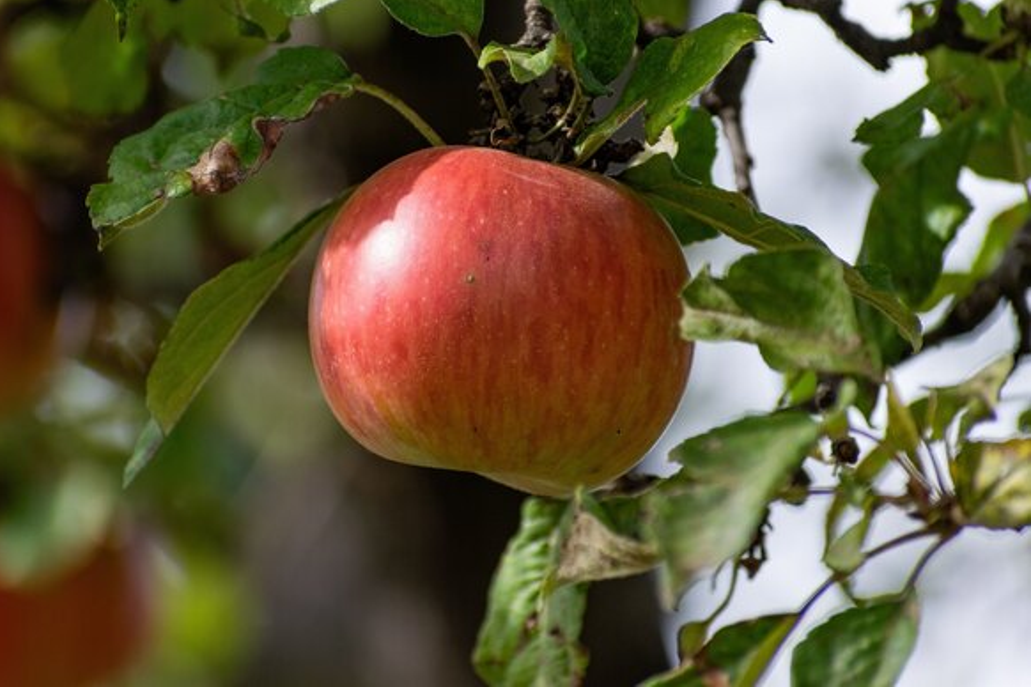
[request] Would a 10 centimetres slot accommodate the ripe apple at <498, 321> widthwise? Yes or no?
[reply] Yes.
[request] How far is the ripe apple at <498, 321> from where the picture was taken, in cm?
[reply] 57.5
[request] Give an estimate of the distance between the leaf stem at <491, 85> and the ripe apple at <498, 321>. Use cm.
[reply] 6.0
